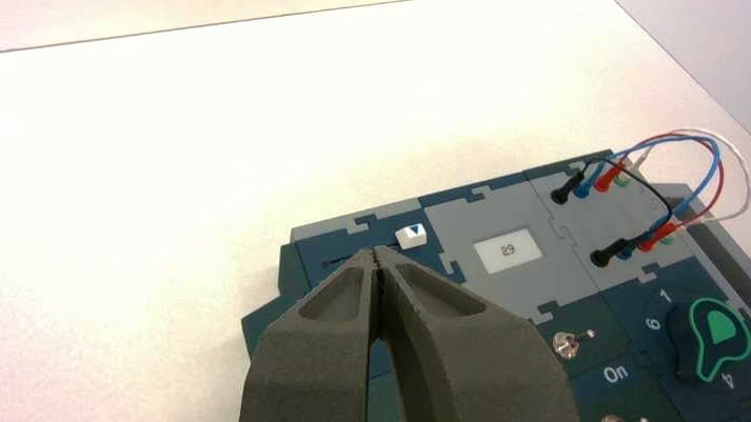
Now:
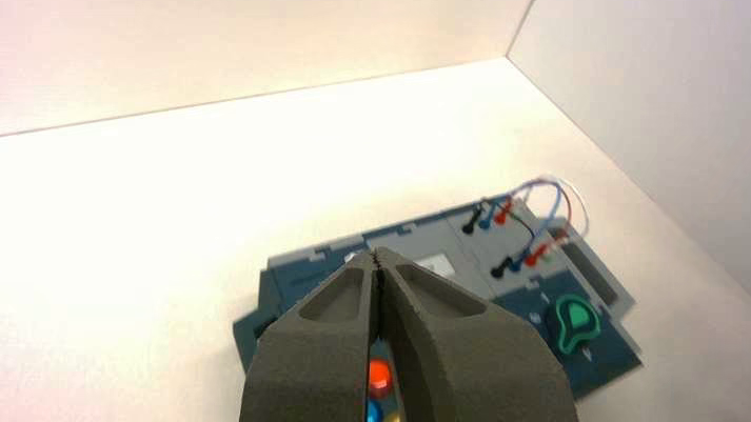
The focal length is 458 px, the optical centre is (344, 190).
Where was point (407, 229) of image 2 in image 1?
[478, 195]
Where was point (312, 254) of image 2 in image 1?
[351, 224]
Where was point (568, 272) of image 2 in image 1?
[695, 261]
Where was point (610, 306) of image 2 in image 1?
out of view
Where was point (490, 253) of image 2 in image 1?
[590, 231]
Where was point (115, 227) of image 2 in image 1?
[105, 177]
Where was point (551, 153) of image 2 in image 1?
[649, 99]
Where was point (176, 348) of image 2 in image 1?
[175, 335]
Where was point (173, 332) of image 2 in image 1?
[172, 313]
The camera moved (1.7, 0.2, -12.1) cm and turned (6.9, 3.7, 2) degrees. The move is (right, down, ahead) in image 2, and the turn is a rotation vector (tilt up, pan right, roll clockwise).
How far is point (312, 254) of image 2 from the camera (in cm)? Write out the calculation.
In image 1: (351, 224)
Lens distortion: small
With the camera's turn undone = (351, 224) rotated by (-6.9, -3.7, -2) degrees = (323, 281)
Disparity in y = 281 - 254 = 27 px
Pixels from centre = 281 - 190 = 91 px
Depth = (focal length × move down - pixels from centre × move ahead) / disparity = (458 × 0.2 - 91 × (-12.1)) / 27 = (91.6 - (-1101.1)) / 27 = 1192.7 / 27 = 44.2 cm
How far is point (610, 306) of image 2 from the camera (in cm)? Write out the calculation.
In image 1: out of view, so can't triangulate
Depth by eye ≈ 47.1 cm
